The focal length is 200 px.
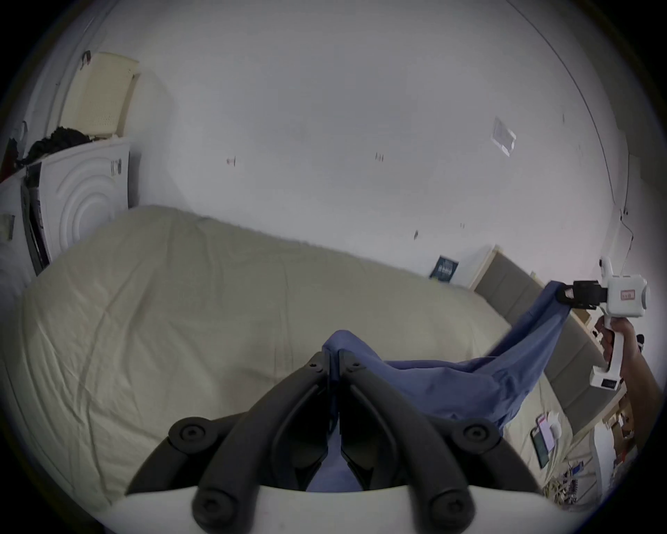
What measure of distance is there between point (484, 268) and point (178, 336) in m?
1.500

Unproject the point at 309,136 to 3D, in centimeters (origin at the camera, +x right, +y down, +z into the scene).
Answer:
(-10.6, -56.5, 72.3)

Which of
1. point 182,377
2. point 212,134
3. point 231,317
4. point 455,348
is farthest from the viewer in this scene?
point 212,134

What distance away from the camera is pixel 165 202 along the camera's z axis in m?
0.775

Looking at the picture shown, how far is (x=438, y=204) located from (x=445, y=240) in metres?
0.218

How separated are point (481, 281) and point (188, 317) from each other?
57.12 inches

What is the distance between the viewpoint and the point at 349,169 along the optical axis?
807mm

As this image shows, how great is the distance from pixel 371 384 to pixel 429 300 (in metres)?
0.821

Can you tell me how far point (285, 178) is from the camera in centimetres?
80.6

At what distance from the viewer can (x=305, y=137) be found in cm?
72.4

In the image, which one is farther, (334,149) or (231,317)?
(334,149)

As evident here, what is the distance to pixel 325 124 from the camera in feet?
2.306

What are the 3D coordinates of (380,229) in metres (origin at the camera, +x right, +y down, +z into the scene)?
(0.231, -0.190, 0.953)

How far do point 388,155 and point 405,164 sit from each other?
0.301 feet

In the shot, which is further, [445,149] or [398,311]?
[445,149]

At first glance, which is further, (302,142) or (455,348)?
(302,142)

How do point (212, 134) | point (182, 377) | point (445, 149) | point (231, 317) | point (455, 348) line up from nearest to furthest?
1. point (182, 377)
2. point (231, 317)
3. point (455, 348)
4. point (212, 134)
5. point (445, 149)

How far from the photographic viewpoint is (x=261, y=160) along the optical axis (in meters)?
0.754

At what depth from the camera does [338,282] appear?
0.676 metres

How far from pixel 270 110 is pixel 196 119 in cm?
38.5

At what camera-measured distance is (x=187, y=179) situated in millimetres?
746

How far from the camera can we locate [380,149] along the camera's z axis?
76.8 cm

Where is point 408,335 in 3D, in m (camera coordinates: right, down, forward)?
(0.221, 0.203, 0.541)
